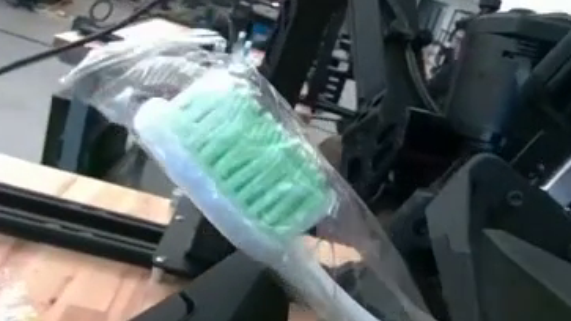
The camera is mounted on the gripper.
Input: According to the camera on the gripper, do we move up or down to point at the toothbrush located at (x=241, y=166)?
Output: Up
Input: Sideways adjustment for the toothbrush located at (x=241, y=166)?
Output: 1.1 inches left
